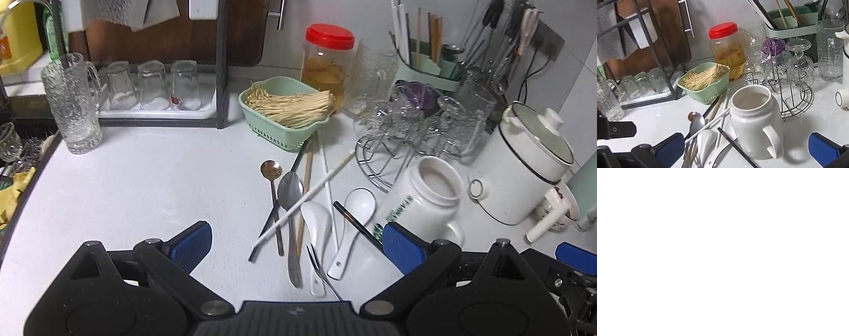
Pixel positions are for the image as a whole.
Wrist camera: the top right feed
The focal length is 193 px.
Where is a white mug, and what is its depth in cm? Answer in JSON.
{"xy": [757, 120], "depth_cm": 29.5}
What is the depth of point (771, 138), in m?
0.281
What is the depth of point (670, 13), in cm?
55.8
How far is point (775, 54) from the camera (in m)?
0.442
